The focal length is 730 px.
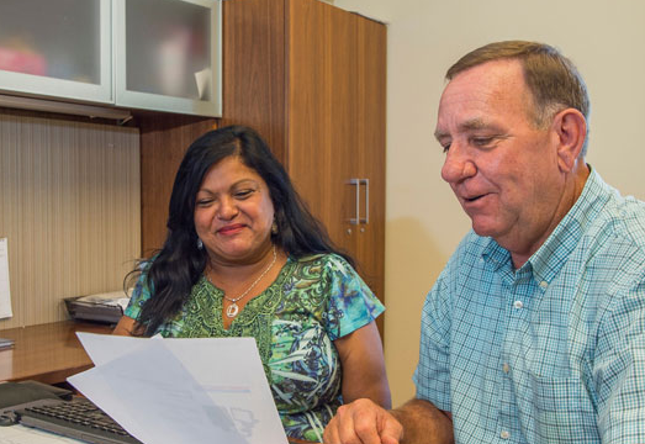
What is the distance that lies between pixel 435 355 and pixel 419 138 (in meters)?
1.86

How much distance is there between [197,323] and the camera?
5.74 ft

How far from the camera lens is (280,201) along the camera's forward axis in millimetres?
1890

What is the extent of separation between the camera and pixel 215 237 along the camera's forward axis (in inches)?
70.0

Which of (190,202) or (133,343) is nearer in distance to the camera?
(133,343)

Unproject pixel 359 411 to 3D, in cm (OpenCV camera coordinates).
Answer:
(5, 27, 103)

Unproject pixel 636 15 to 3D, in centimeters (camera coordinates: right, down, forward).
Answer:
(106, -70, 260)

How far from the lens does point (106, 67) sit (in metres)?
2.24

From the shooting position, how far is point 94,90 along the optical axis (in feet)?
7.24

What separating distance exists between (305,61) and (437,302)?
1537mm

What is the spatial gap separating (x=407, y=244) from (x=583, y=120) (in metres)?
2.00

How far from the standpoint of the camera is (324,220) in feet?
9.07

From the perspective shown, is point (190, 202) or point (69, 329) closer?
point (190, 202)

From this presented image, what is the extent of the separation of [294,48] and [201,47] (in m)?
0.34

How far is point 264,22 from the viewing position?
261 centimetres

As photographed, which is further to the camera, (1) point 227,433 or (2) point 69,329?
(2) point 69,329

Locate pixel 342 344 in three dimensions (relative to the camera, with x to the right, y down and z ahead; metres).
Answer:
(0.05, 0.29, 1.72)

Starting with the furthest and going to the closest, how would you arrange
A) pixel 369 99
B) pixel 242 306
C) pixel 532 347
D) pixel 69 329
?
pixel 369 99 > pixel 69 329 > pixel 242 306 > pixel 532 347

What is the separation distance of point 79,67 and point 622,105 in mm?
1826

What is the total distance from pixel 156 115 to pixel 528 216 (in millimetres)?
1813

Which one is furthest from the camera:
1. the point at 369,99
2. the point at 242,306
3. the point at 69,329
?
the point at 369,99

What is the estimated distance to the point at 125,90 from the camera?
7.58 ft

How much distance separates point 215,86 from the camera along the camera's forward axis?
2.67 metres
